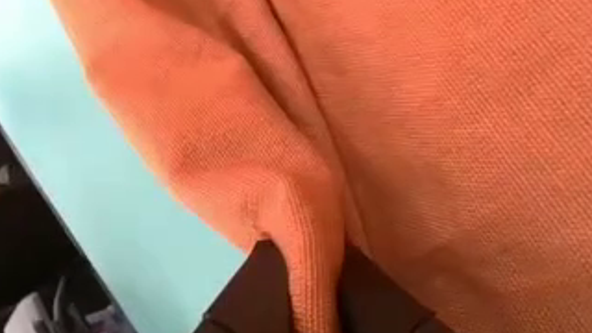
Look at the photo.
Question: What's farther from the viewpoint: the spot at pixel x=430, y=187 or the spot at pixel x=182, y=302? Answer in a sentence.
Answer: Between the spot at pixel x=182, y=302 and the spot at pixel x=430, y=187, the one that lies farther from the camera is the spot at pixel x=182, y=302.

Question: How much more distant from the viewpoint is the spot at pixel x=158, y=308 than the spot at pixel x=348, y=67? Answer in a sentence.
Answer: Depth-wise, the spot at pixel x=158, y=308 exceeds the spot at pixel x=348, y=67 by 13.6 centimetres.

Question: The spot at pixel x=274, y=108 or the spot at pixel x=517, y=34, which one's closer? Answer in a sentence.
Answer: Checking the spot at pixel x=517, y=34 against the spot at pixel x=274, y=108, the one with less depth is the spot at pixel x=517, y=34.

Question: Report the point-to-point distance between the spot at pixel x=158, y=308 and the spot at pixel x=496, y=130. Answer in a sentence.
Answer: From the spot at pixel x=158, y=308 to the spot at pixel x=496, y=130 it is 20.5 centimetres.

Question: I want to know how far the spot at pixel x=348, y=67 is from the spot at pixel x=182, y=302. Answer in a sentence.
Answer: The direct distance between the spot at pixel x=348, y=67 and the spot at pixel x=182, y=302 works out to 15.5 centimetres.

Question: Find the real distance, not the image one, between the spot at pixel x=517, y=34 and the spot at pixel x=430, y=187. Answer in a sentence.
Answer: The segment joining the spot at pixel x=517, y=34 and the spot at pixel x=430, y=187 has a length of 4.0 centimetres.

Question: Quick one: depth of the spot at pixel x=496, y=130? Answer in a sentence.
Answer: From the viewpoint of this photo, the spot at pixel x=496, y=130 is 12.4 centimetres away.

